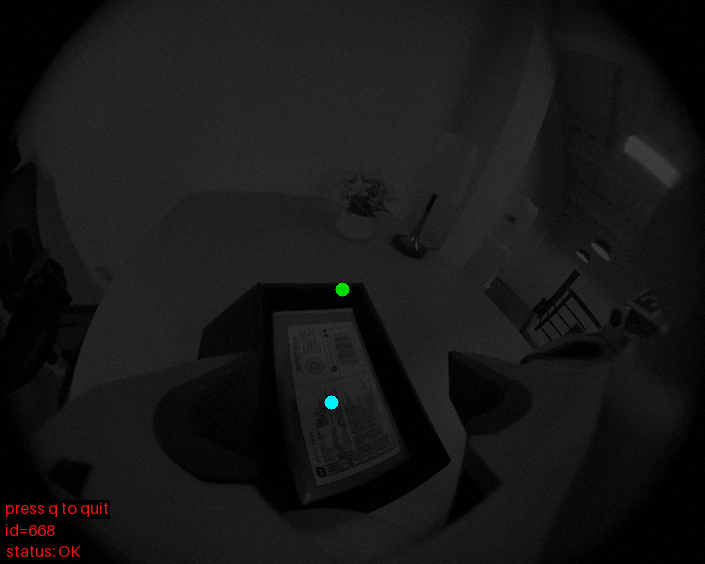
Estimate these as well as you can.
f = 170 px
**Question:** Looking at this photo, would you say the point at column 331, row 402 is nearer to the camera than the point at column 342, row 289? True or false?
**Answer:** true

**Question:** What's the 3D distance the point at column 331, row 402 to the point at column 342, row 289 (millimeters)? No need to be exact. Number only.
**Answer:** 117

